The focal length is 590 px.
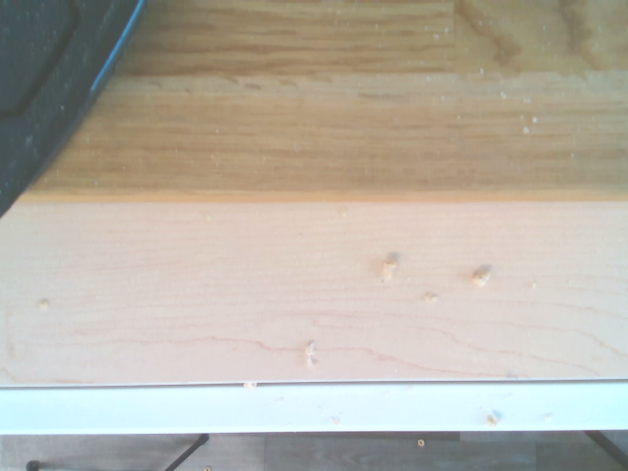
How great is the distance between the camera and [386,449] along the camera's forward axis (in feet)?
2.38
